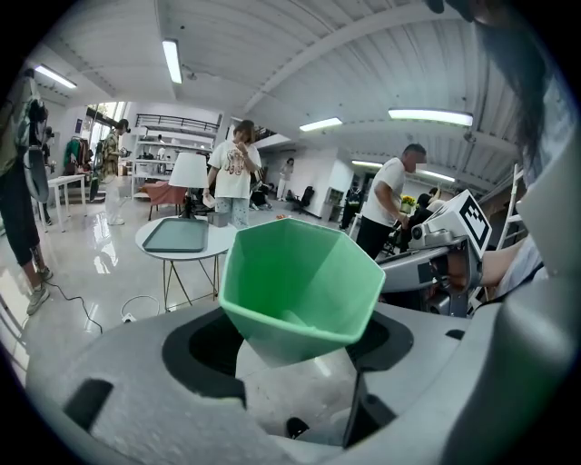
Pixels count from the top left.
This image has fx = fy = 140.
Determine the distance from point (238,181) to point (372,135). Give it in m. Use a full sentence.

The straight-line distance between point (238,181) and point (372,135) is 3.594 metres.

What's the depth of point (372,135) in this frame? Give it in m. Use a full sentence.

Along the camera's viewing axis, point (372,135) is 2.790 metres out.

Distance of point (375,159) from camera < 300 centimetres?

no

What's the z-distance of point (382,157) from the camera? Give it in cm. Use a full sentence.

Along the camera's viewing axis, point (382,157) is 378.4 centimetres out.

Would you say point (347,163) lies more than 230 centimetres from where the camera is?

yes

